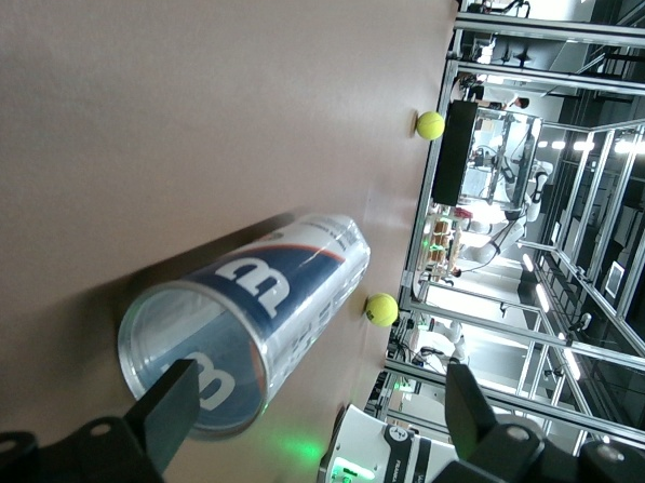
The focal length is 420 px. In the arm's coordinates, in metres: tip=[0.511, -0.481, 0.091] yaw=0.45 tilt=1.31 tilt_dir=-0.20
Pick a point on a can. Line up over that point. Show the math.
Can: at (249, 314)
Where the gripper would land: (128, 326)
Error right in the image ≈ 0.022 m
Error up in the image ≈ 0.000 m
Image right, in the arm's axes = (cos(yaw), sin(yaw)) = (cos(0.45), sin(0.45)) = (0.900, 0.435)
Image up, in the arm's axes = (-sin(yaw), cos(yaw)) = (-0.435, 0.900)
Move = error right * image right + error up * image up = 0.022 * (0.900, 0.435) + 0.000 * (-0.435, 0.900) = (0.020, 0.010) m
New position = tip + move = (0.511, -0.481) + (0.020, 0.010) = (0.531, -0.471) m
Length of the move = sqrt(0.020^2 + 0.010^2) = 0.022 m
Lined up already (within 0.02 m)? 0.022 >= 0.02, so no
